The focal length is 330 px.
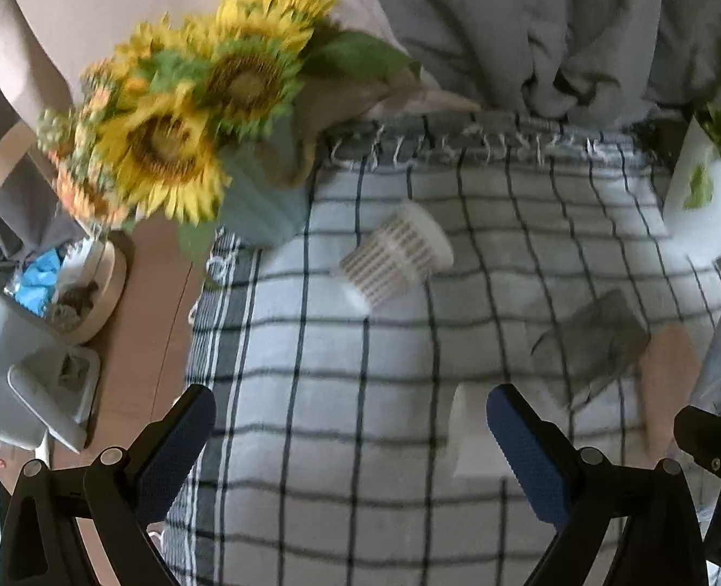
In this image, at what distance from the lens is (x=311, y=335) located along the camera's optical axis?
30.6cm

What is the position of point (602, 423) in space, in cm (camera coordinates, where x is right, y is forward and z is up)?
(21.0, 21.4, -11.2)

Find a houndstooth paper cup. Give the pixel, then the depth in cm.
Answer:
(398, 256), 26.6 cm

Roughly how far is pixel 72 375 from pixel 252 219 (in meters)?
0.36

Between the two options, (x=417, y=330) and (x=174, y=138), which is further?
(x=417, y=330)

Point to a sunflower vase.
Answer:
(258, 202)

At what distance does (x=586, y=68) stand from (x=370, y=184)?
1.026 feet

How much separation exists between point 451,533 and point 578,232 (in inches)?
12.74

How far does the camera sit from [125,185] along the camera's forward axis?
169 millimetres

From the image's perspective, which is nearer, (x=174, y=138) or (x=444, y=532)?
(x=174, y=138)

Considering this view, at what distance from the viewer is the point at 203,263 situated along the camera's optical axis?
0.39 metres

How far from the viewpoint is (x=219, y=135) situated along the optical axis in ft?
0.55

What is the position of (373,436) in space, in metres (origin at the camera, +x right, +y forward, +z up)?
(0.011, 0.251, -0.116)

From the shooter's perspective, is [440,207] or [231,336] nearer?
[231,336]

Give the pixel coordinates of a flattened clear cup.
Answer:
[592, 346]

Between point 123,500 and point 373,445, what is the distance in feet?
0.74

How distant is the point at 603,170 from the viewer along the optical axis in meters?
0.34

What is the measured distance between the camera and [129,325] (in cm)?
36.6

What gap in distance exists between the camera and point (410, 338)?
28.9 cm

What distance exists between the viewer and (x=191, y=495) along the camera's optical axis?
0.24 m

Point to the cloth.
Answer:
[356,520]

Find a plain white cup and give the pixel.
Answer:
[468, 438]
